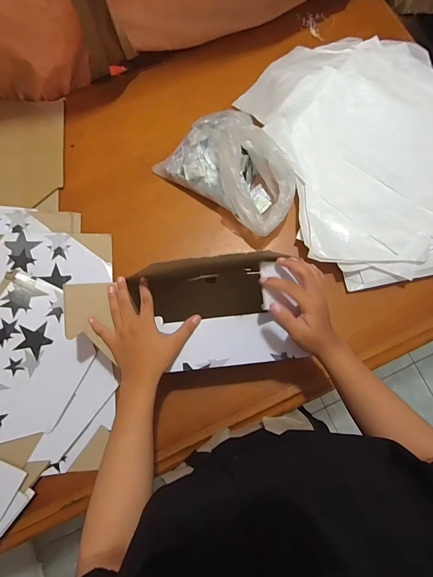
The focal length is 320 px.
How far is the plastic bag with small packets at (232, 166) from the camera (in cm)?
59.6
